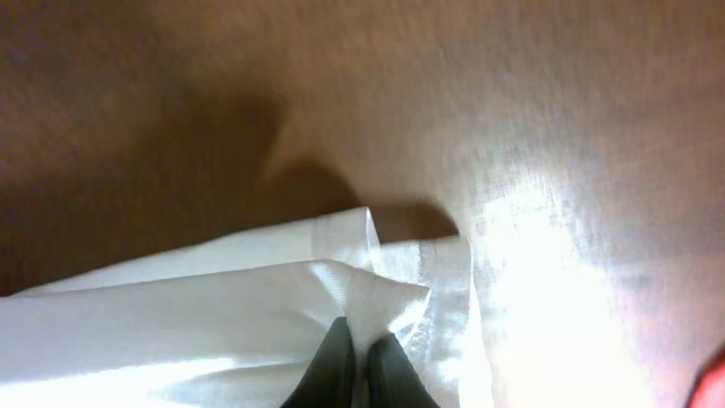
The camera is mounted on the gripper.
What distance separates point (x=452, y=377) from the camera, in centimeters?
Roughly 19.0 cm from the viewpoint.

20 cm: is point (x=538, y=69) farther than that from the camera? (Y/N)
N

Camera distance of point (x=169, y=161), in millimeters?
It's about 130 mm away.

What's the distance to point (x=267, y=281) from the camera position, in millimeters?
Point (x=267, y=281) sits about 150 mm away.

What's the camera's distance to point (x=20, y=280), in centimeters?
Roughly 14.7 cm.

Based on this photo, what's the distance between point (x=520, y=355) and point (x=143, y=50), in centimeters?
The distance is about 21.1 cm.

